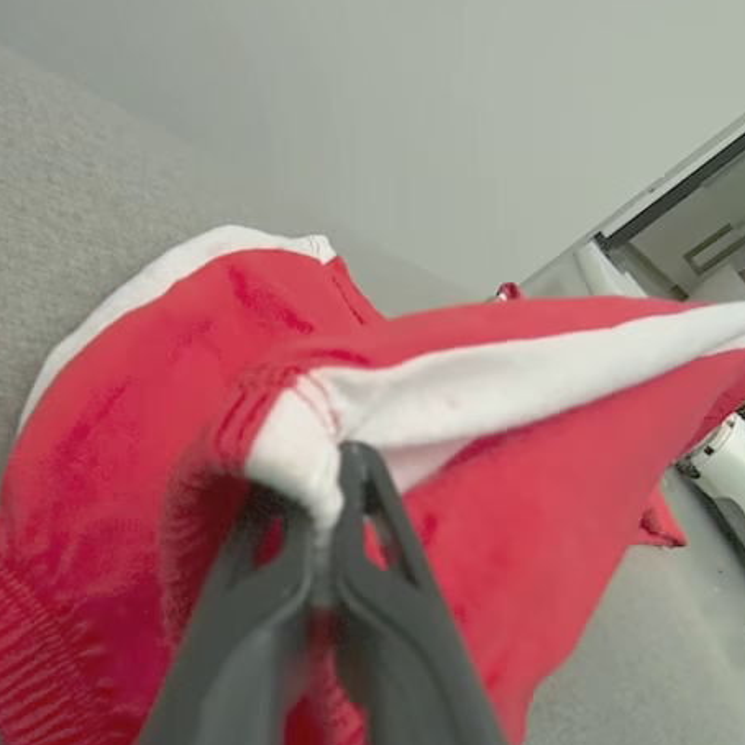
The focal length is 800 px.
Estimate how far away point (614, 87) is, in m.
0.924
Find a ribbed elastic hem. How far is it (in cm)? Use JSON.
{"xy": [23, 647], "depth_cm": 16.1}
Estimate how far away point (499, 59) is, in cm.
83.2
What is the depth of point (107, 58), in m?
0.684
